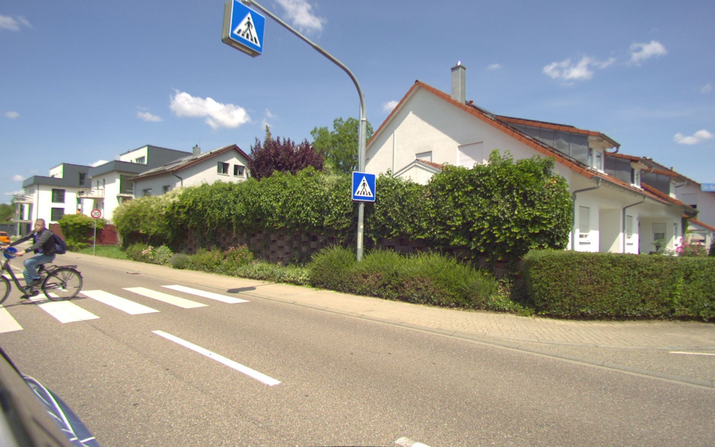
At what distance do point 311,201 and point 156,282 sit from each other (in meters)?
5.57

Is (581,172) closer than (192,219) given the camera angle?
Yes

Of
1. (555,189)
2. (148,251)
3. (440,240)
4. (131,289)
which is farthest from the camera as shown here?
(148,251)

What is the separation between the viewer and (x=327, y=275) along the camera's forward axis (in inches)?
402

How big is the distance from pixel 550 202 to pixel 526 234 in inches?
31.7

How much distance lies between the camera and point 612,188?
15.1m

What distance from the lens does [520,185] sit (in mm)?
7904

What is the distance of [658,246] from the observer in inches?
788

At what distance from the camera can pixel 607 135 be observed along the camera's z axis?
13.3m

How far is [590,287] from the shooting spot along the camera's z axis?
22.1 feet

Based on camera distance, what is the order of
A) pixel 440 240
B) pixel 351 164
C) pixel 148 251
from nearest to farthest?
1. pixel 440 240
2. pixel 148 251
3. pixel 351 164

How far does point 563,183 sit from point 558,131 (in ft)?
25.0

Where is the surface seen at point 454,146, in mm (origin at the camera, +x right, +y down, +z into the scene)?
(4261, -3065, 15481)

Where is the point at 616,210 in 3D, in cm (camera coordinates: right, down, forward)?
(1143, -50, 1606)

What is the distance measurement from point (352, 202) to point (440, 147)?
23.2ft

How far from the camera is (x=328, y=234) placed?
11699 mm

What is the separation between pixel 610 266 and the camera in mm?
6737

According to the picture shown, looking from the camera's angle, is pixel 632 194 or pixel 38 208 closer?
pixel 632 194

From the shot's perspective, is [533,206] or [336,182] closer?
[533,206]

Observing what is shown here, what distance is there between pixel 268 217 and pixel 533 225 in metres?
8.95

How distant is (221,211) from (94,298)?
712 cm

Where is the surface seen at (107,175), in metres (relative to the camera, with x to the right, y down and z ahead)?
(-36.27, -6.75, 55.03)

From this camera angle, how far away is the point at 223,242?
16.3 m
